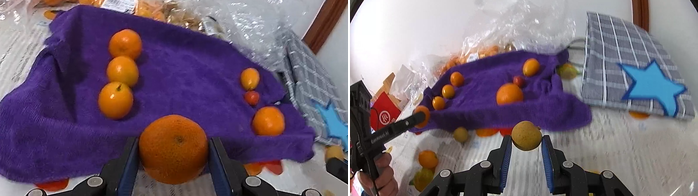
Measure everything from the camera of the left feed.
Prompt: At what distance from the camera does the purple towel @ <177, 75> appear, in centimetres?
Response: 27.4 cm

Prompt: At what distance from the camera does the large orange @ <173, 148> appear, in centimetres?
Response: 10.4 cm

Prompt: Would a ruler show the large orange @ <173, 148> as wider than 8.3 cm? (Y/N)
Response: N

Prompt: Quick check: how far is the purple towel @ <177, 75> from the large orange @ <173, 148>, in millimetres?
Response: 178 mm

